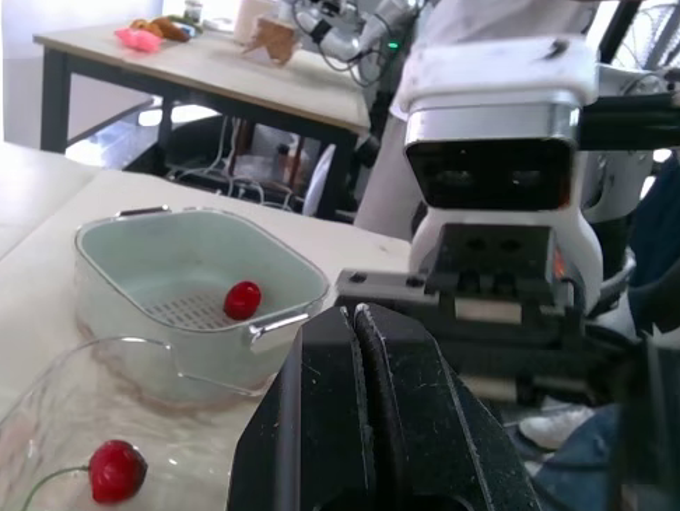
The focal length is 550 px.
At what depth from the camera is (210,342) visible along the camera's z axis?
0.314 m

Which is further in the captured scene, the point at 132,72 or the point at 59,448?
the point at 132,72

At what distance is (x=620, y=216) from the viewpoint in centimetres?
30.7

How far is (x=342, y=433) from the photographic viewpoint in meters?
0.062

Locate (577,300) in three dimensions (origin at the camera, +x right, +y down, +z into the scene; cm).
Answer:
(6.6, 1.3, 15.7)

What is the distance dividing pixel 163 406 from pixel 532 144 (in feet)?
0.911

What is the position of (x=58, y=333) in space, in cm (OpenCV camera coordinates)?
(-20.1, 5.6, 37.8)

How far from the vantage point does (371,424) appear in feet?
0.219

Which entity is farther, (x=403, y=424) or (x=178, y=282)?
(x=178, y=282)

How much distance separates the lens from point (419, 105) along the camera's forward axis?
143mm

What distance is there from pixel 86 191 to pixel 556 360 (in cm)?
58.8

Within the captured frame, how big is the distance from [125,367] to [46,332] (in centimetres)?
10.1

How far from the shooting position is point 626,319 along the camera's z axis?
1.057 feet

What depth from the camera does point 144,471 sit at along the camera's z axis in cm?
28.2

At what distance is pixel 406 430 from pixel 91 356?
31.1cm

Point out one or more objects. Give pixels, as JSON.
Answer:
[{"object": "pale green colander", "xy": [154, 247]}]

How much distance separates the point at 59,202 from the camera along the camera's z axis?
56.9 centimetres

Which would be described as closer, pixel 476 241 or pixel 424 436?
pixel 424 436
